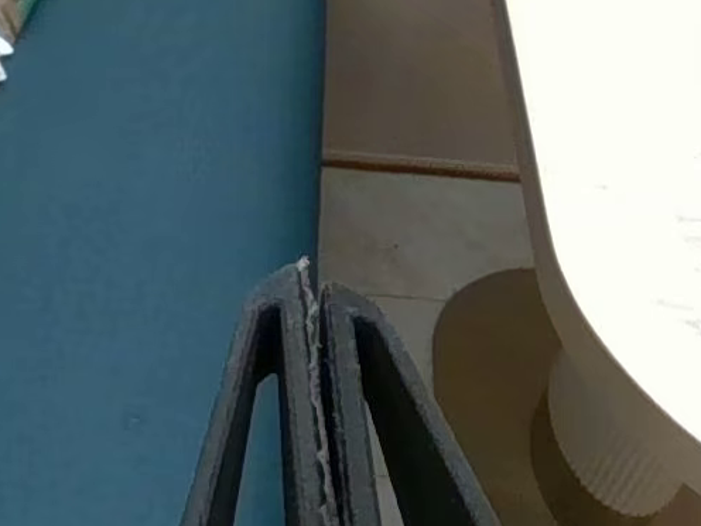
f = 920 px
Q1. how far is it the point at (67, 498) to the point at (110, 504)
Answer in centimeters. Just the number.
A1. 2.8

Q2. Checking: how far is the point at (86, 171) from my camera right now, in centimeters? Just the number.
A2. 77.1

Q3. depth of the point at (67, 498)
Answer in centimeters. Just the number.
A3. 54.1

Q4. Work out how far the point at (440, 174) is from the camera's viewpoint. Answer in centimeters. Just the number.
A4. 157.1

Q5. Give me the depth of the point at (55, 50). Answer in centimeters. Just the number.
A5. 89.8

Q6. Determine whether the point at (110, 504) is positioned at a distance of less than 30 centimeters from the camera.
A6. no

